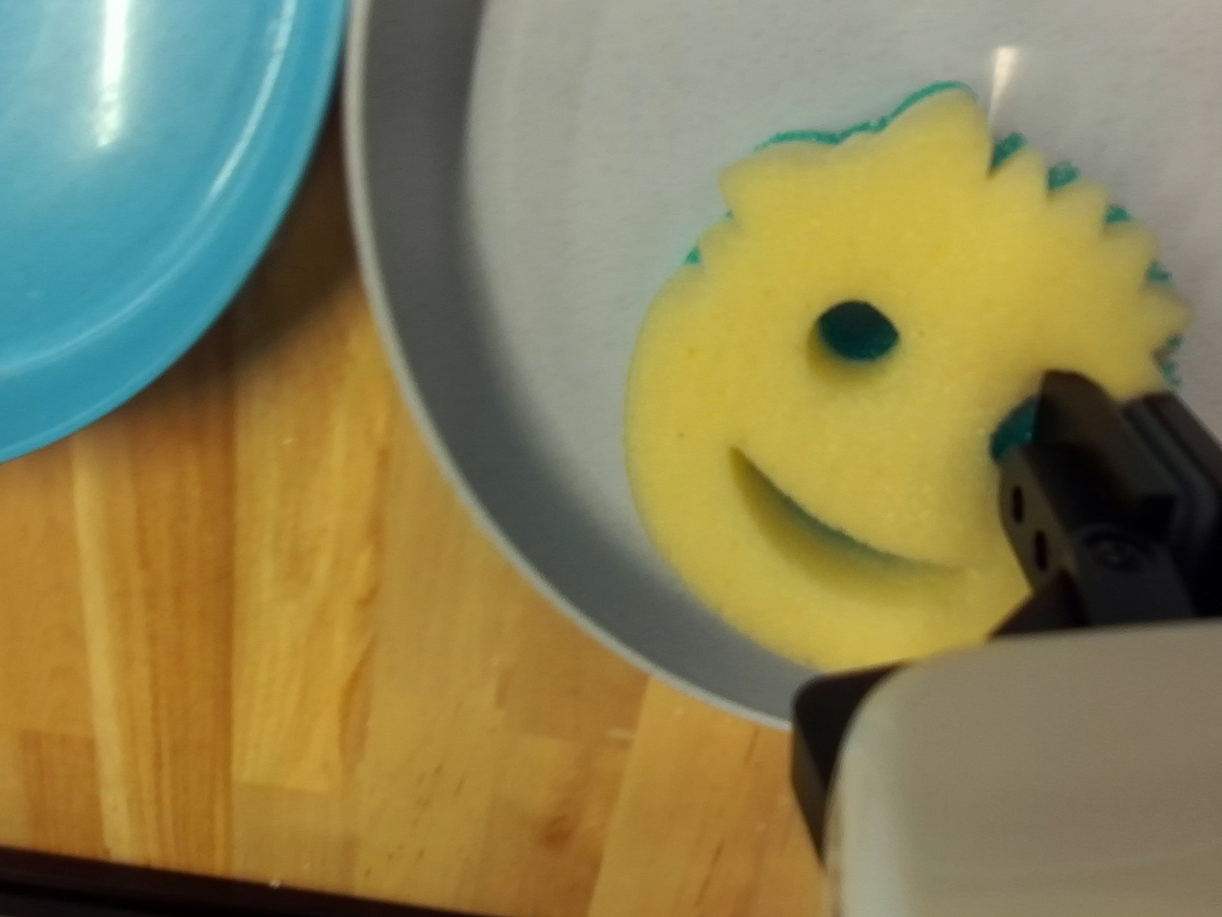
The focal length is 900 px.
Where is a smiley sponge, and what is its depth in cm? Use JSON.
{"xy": [914, 272], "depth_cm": 14.5}
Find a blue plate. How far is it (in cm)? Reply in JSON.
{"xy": [127, 109], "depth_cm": 16.8}
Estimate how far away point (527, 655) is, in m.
0.231
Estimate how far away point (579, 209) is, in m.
0.178
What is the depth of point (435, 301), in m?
0.174
